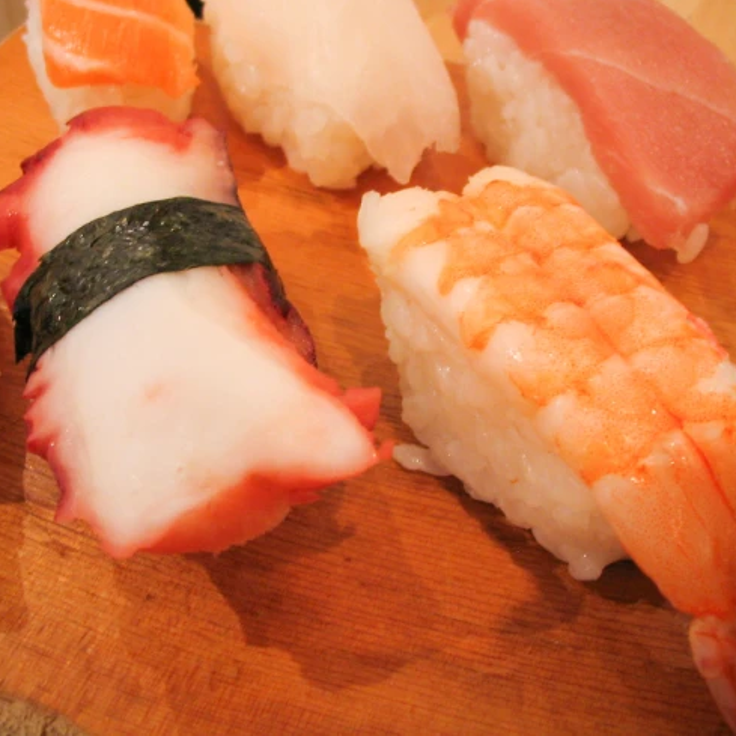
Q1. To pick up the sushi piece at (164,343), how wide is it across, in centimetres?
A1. 3.9 centimetres

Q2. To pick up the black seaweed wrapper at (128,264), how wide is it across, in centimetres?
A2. 1.1 centimetres

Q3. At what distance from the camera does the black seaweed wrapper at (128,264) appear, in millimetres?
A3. 162 millimetres

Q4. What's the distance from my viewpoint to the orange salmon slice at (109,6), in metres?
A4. 0.218 metres

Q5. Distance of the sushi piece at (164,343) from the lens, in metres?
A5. 0.154 metres

